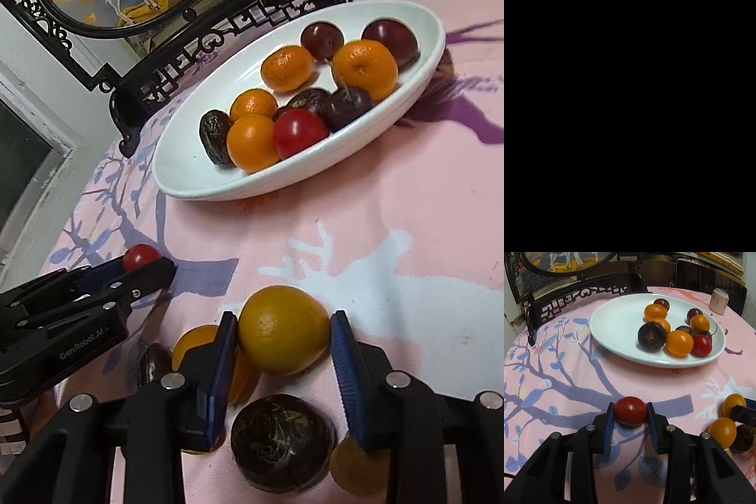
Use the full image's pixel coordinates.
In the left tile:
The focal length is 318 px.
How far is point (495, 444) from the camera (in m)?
0.05
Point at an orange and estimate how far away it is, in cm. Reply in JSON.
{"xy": [284, 336], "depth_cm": 10.8}
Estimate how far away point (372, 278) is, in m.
0.13
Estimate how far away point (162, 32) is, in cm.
111.4
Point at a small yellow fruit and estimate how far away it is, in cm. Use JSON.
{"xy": [359, 471], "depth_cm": 7.8}
